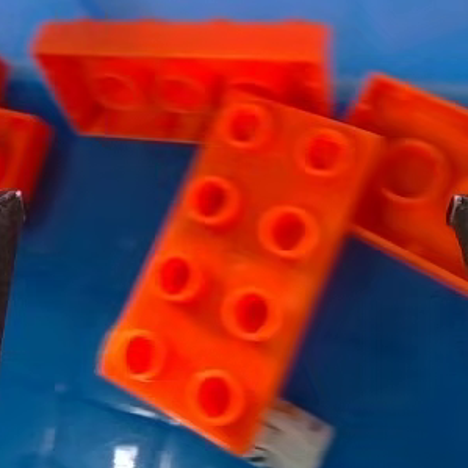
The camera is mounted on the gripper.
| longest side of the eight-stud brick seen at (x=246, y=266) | 6cm. |
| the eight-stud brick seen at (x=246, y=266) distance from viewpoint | 12cm. |
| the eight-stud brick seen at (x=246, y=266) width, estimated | 3cm. |
